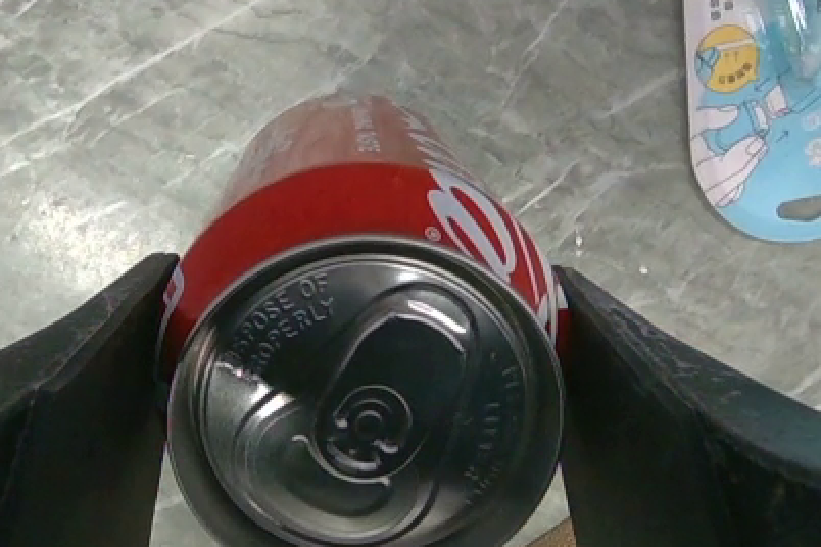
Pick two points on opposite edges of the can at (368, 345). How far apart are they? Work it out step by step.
Physical size ≈ 5.5 cm
Edge pixels: (160, 345), (554, 345)
Size in the image = 554 - 160 = 394 px
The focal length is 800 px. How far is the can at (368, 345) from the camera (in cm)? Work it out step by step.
Depth = focal length × physical size / size in the image = 800 × 5.5 / 394 = 11.2 cm
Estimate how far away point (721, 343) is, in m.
0.291
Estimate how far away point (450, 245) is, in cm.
10.5
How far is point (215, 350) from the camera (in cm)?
10.5
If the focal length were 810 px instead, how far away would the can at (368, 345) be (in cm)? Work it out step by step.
Depth = focal length × physical size / size in the image = 810 × 5.5 / 394 = 11.3 cm
